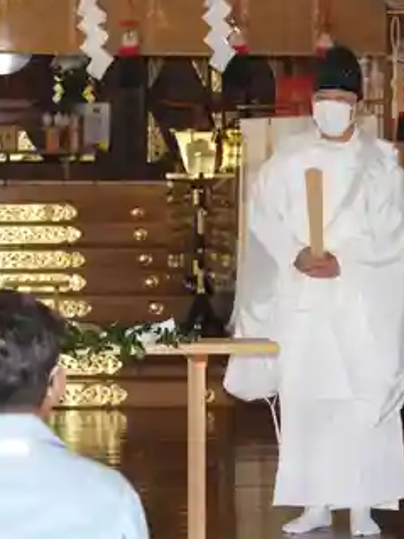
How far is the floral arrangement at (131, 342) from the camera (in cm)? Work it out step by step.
Edges: (64, 336), (199, 336)
True size ≈ 38.1 cm
Size in the image = 199 − 64 = 135 px
Focal length ≈ 2330 px
Depth = focal length × true size / size in the image = 2330 × 38.1 / 135 = 657.6 cm
